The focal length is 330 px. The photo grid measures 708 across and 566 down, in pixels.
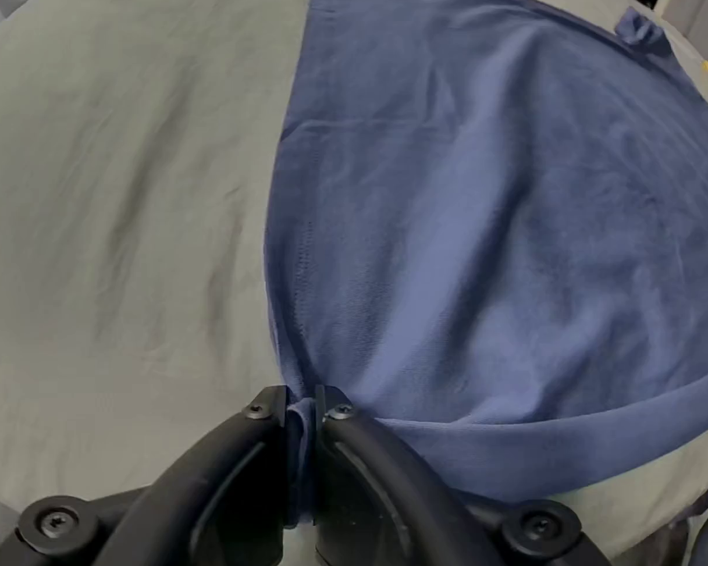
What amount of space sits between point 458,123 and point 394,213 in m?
0.084

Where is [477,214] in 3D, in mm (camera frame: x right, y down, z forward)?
(69, -36, 174)

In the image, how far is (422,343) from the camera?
6.07 inches

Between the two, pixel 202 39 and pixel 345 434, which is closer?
pixel 345 434

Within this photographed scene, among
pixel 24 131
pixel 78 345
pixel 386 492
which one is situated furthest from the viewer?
pixel 24 131

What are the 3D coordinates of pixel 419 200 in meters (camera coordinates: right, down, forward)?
(0.038, -0.046, 0.182)

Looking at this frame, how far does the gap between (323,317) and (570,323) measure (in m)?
0.136

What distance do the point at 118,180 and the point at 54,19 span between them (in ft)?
1.581

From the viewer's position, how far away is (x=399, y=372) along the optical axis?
0.151 metres

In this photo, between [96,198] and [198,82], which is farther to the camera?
[198,82]

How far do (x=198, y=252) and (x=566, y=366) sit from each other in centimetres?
20.5

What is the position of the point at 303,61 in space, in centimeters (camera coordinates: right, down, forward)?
(-3.3, -16.3, 20.6)

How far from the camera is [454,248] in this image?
0.169 metres

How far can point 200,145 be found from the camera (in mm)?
177

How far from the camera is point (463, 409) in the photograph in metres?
0.151

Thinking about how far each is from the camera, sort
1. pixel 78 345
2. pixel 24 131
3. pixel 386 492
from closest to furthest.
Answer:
1. pixel 386 492
2. pixel 78 345
3. pixel 24 131

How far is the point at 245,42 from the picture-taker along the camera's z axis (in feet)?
0.706

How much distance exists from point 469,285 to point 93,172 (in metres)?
0.237

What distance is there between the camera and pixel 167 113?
181mm

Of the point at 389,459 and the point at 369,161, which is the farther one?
the point at 369,161

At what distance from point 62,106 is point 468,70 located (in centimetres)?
34.1

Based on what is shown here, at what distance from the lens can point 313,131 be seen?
18.5cm

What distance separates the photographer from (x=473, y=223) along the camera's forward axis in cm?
17.3
